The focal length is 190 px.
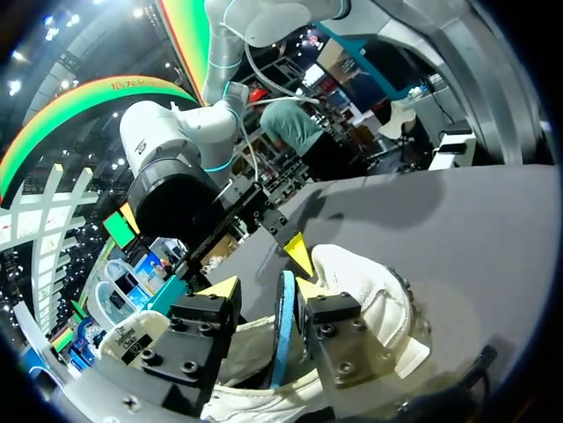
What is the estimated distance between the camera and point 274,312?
28.0 cm

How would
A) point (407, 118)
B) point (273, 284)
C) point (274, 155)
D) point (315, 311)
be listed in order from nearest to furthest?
1. point (315, 311)
2. point (273, 284)
3. point (407, 118)
4. point (274, 155)

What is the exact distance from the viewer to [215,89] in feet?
1.62

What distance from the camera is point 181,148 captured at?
19.7cm

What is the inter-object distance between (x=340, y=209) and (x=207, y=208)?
0.33 meters

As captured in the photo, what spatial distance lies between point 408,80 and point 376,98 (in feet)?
9.87

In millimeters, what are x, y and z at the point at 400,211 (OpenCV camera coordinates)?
(192, 2, 239)

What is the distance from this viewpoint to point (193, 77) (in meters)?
3.59

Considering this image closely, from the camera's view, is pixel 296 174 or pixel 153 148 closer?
pixel 153 148

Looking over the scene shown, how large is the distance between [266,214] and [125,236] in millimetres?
7208

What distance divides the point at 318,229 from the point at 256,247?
0.33 m

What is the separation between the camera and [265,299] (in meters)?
0.34

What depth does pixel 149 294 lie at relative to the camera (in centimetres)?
417.1

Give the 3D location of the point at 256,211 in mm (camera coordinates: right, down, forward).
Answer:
(-18, 0, 173)

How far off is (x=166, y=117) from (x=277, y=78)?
2598 mm

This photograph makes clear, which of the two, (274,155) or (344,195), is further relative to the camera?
(274,155)

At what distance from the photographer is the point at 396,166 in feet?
6.07

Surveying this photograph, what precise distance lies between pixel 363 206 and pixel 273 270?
0.25 meters

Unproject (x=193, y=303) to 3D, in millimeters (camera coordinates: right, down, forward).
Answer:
(-40, 45, 77)

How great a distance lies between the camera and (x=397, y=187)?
0.962 feet

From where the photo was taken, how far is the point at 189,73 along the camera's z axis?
357.0cm

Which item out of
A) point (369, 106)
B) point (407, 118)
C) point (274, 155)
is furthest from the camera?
point (369, 106)

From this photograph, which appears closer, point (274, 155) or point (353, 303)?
point (353, 303)
